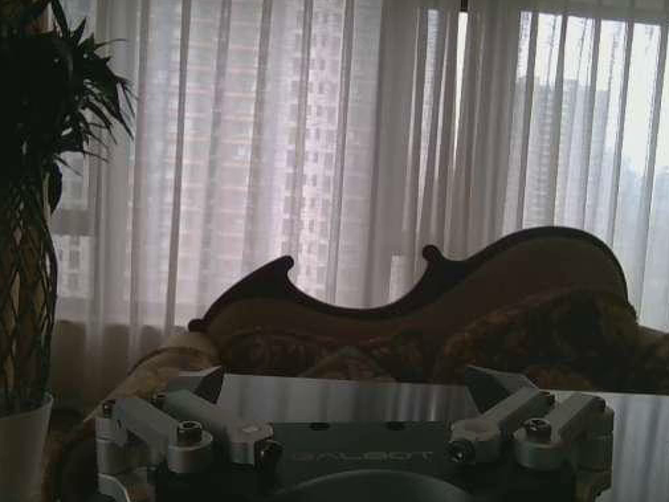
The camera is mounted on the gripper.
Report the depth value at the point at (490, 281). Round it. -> It's 198 cm away.
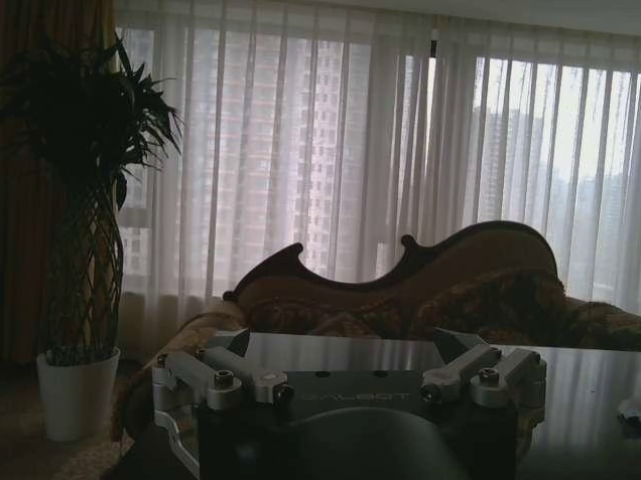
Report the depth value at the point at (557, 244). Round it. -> It's 266 cm away.
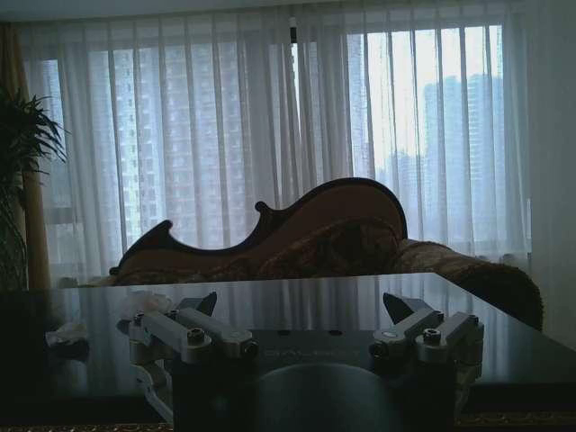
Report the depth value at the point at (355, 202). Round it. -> It's 190 cm away.
